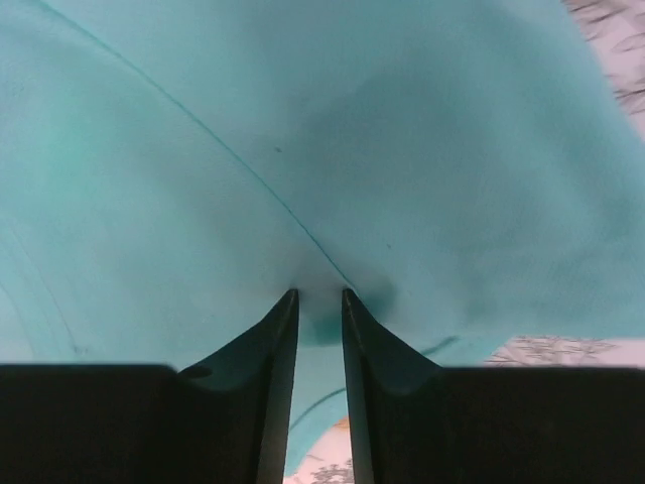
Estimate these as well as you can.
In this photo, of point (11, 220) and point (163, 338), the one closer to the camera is point (11, 220).
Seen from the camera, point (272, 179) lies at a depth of 13.0 centimeters.
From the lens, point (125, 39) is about 11.1 centimeters away.
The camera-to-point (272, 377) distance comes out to 8.0 centimeters.
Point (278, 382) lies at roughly 8.9 centimeters from the camera.
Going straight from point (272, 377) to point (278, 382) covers 1.0 centimeters.
